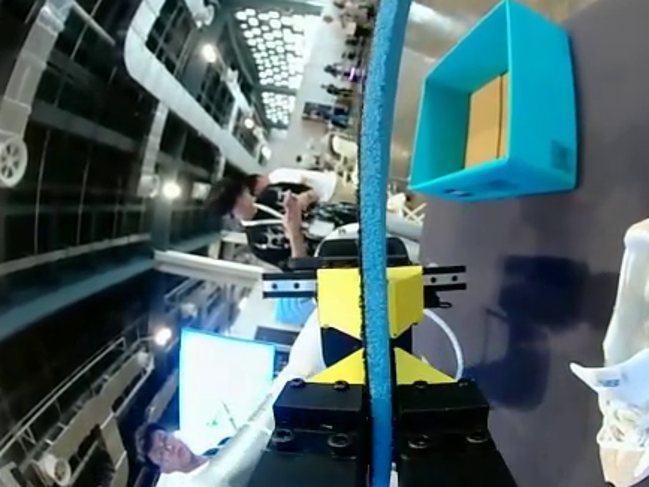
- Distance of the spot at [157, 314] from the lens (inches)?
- about 246.8 inches
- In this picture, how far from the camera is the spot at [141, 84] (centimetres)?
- about 404.1 centimetres
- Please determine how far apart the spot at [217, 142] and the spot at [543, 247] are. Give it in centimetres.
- about 734.5 centimetres
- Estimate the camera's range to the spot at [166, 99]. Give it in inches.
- about 190.0 inches
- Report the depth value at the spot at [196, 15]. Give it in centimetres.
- about 460.3 centimetres
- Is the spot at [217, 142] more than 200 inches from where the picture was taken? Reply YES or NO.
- YES
